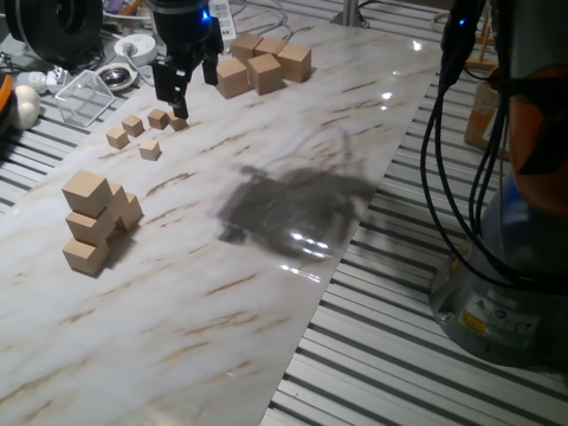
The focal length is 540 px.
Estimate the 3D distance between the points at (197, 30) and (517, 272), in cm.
51.1
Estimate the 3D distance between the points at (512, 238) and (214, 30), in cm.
50.3
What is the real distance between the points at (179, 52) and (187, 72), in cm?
3.2
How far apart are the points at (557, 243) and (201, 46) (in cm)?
53.1
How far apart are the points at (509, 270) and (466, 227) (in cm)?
8.7
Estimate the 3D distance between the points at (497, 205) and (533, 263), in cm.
8.3
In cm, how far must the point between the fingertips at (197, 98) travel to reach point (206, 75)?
4.5
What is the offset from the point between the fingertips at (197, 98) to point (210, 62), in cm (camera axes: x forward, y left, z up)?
-0.5, -2.1, 5.5
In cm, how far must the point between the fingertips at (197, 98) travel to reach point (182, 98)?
6.0
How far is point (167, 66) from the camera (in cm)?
72.3
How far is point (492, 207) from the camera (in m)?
0.69
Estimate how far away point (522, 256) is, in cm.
65.9
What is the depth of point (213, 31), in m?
0.80
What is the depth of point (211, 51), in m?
0.80
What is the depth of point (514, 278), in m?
0.67
